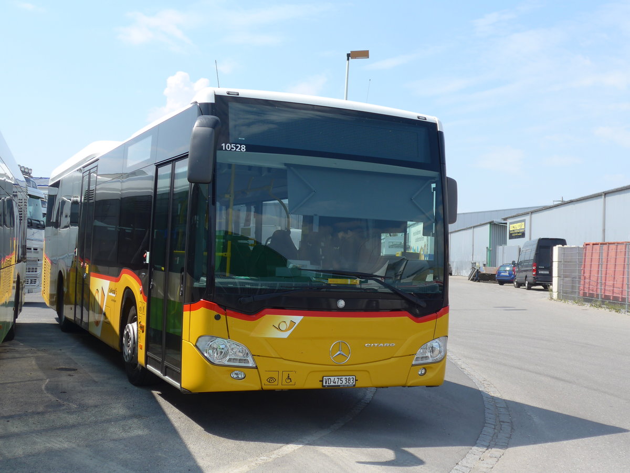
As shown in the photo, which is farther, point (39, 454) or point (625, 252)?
point (625, 252)

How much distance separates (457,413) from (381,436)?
1.51m

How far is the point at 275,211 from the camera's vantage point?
619cm

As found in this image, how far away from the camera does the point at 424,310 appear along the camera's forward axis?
6625mm

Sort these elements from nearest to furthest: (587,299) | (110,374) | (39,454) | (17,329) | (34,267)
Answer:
(39,454), (110,374), (17,329), (34,267), (587,299)

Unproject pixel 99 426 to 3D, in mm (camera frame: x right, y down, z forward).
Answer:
(-1924, 1695, 6199)

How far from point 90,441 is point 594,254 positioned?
22263 mm

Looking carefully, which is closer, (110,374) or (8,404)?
(8,404)

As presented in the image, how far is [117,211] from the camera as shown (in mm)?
9250

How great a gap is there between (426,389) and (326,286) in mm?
3250

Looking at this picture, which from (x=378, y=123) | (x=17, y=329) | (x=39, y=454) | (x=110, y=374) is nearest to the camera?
(x=39, y=454)

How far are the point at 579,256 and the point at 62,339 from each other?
1966 centimetres

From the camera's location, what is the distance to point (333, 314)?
6219 mm

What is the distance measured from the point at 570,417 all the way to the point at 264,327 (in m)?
3.56

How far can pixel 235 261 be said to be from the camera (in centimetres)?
605

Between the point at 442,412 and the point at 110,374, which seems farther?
the point at 110,374

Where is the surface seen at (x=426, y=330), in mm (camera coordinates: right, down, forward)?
(1068, 897, 6648)

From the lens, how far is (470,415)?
7.26 m

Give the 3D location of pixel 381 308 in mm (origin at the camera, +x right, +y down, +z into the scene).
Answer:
(618, 666, 6406)

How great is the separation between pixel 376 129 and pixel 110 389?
4156mm

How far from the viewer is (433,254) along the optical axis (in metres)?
6.75

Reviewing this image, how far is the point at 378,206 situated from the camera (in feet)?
21.5

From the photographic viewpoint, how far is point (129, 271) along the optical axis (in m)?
8.30
